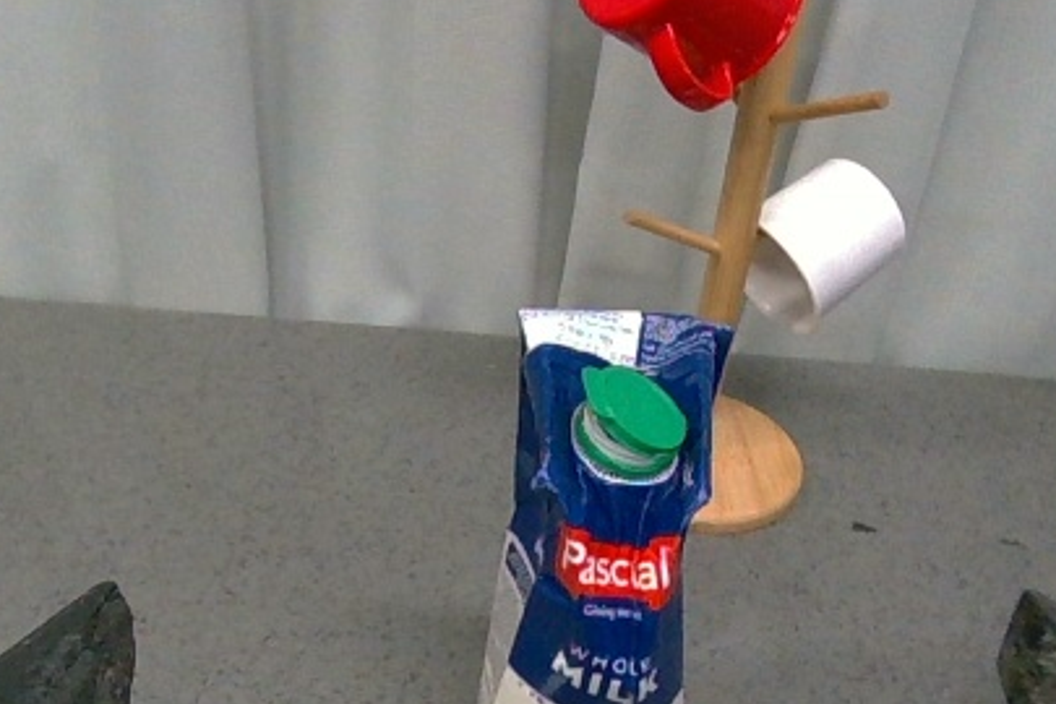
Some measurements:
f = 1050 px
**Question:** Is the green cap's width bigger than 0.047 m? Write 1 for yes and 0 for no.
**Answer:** 0

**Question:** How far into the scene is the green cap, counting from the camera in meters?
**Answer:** about 0.284 m

